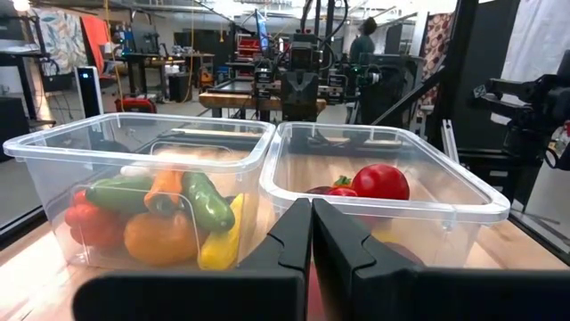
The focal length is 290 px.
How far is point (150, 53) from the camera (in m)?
4.99
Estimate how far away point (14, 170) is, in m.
2.55
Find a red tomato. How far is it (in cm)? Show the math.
Position in the image: (378, 182)
Edges: (353, 179), (407, 183)
Apparent size = √((407 - 353)² + (183 - 179)²) = 54 px
Real size ≈ 6.1 cm
Depth = focal length × real size / apparent size = 290 × 6.1 / 54 = 32.8 cm
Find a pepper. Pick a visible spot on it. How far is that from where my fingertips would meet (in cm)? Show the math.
Where the fingertips would meet: pixel (313, 213), depth ≈ 11.0 cm
Pepper: pixel (208, 205), depth ≈ 27.2 cm
Ahead = object depth - fingertip depth = 27.2 - 11.0 = 16.2 cm
Right of the fingertips ≈ -8.4 cm
Down from the fingertips ≈ 2.1 cm
Distance = √(ahead² + right² + down²) = √(16.2² + (-8.4)² + 2.1²) = 18.4 cm
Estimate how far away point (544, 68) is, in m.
2.14
